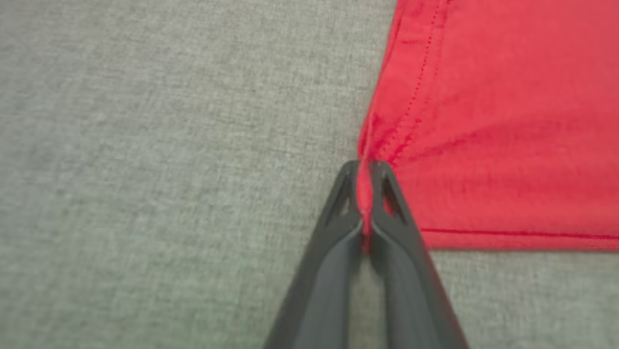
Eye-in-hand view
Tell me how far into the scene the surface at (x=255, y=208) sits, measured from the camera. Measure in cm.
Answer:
Roughly 9.8 centimetres.
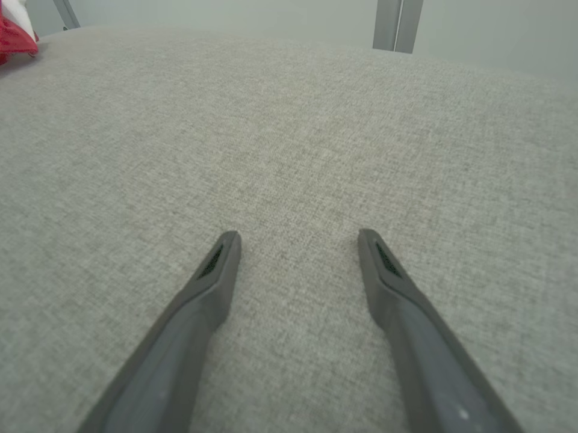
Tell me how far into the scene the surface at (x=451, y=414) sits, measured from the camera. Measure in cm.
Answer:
Roughly 5.5 centimetres.
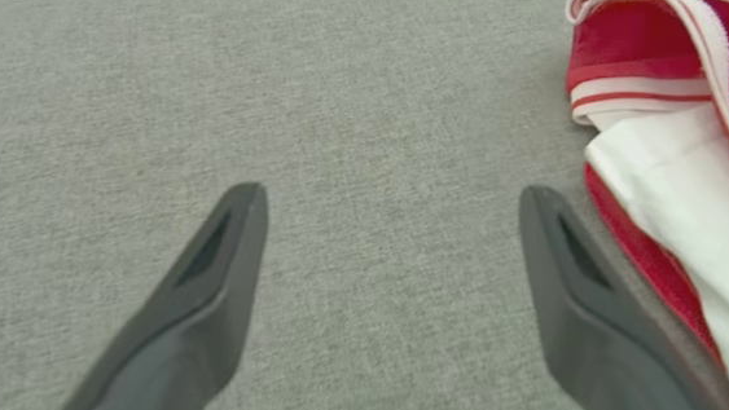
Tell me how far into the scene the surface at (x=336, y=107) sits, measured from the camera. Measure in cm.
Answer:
Roughly 22.0 centimetres.
